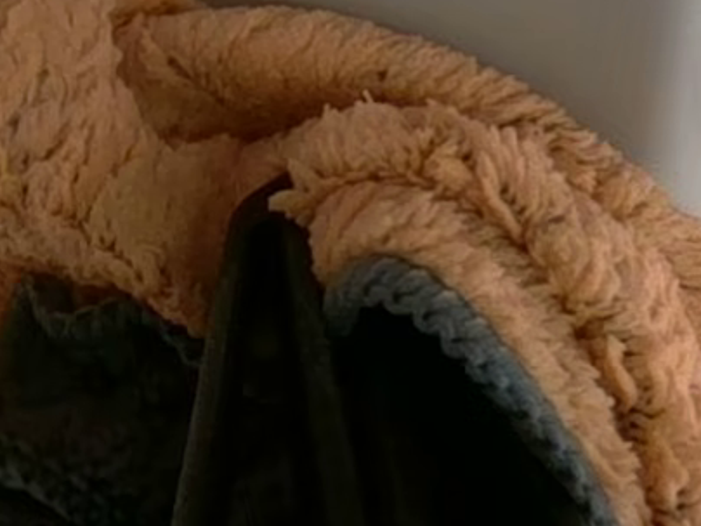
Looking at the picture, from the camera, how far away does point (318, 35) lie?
142mm

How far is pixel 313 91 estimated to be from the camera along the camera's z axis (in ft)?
0.461

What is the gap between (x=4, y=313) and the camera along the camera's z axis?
13.6 cm

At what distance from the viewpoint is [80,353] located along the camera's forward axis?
0.126 metres

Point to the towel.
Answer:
(35, 113)
